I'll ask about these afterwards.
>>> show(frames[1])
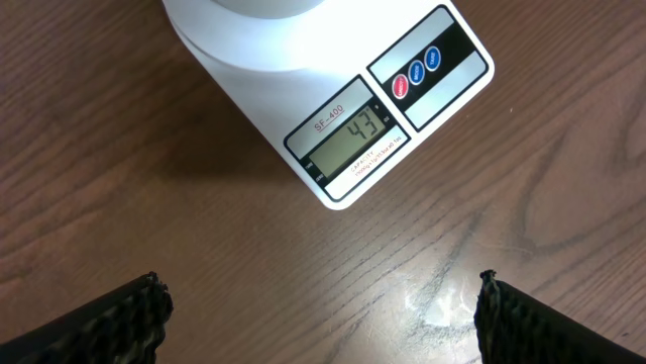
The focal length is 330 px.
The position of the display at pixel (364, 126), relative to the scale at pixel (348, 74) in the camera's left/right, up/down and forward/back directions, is 11mm to the right, 33mm down and 4mm forward.
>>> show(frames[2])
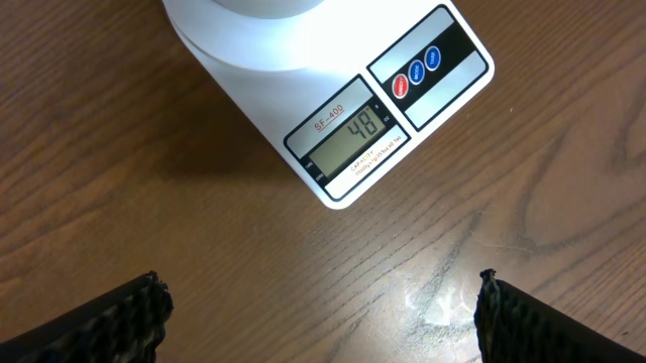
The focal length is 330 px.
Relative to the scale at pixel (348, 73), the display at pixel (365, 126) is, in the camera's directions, 11mm to the right, 33mm down and 4mm forward.
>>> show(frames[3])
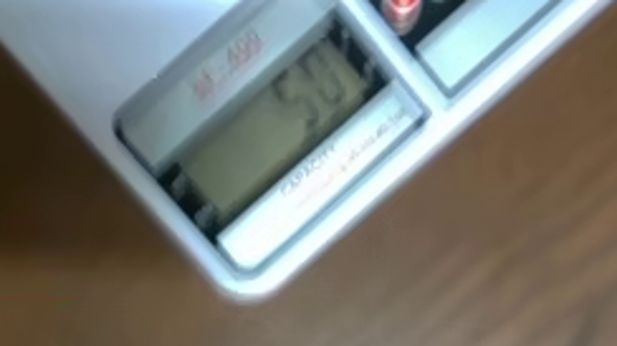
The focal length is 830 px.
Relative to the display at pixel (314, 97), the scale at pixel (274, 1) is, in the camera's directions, 11mm to the left, 24mm up and 4mm back.
